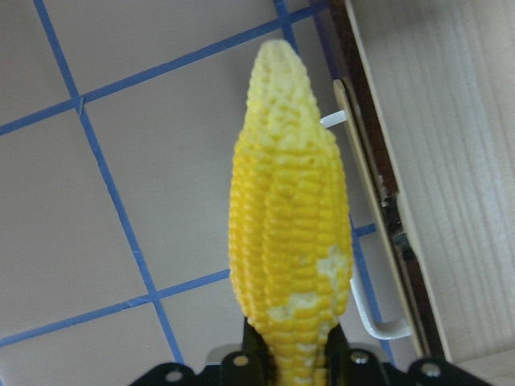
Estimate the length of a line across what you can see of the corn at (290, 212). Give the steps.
Real size: about 3.9 cm
Edge pixels: (229, 215), (347, 211)
Size in pixels = sqrt((347 - 229)^2 + (215 - 211)^2) = 118 px
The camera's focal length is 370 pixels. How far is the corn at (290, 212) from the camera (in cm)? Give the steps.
Distance = focal length * real size / size in pixels = 370 * 3.9 / 118 = 12.2 cm
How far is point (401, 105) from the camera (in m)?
0.27
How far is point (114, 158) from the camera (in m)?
0.42
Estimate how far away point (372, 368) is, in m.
0.11
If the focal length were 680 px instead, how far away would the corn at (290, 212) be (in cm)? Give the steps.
Distance = focal length * real size / size in pixels = 680 * 3.9 / 118 = 22.5 cm
